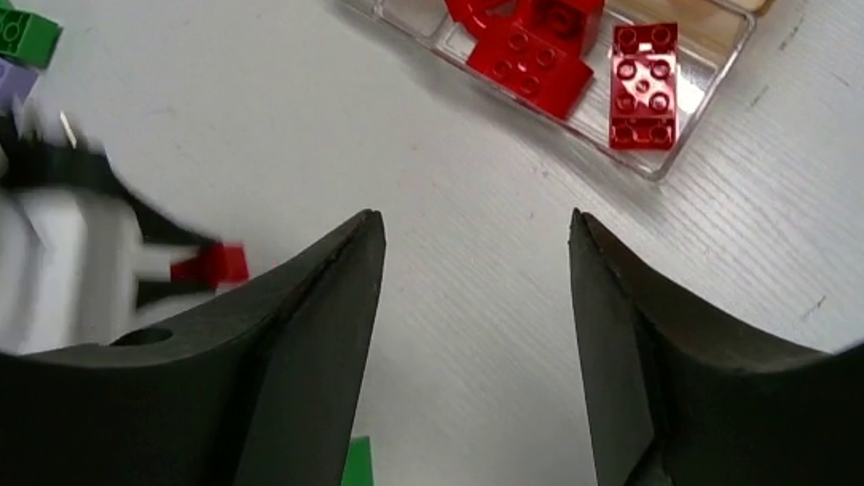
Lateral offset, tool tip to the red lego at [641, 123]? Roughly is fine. Right 0.07 metres
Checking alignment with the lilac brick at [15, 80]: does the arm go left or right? Left
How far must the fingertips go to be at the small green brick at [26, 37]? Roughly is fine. 0.42 metres
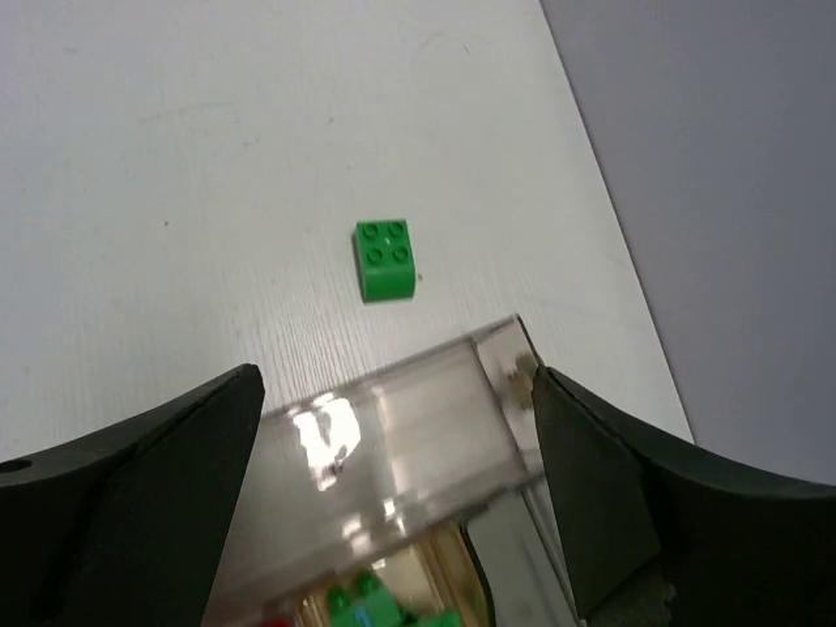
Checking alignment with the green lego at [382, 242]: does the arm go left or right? Left
